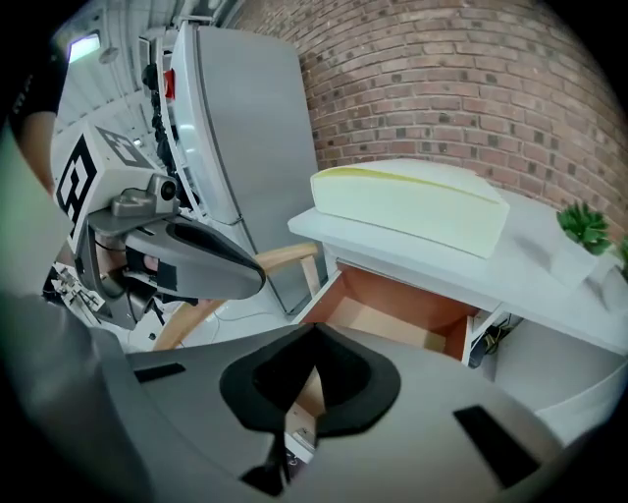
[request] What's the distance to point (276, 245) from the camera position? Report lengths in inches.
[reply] 28 in
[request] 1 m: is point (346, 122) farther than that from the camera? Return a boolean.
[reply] False
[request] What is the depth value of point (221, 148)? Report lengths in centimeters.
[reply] 41 cm
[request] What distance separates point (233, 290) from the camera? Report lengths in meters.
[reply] 0.10 m
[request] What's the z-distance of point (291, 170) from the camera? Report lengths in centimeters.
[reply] 66 cm
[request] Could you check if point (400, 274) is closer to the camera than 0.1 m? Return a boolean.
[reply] False
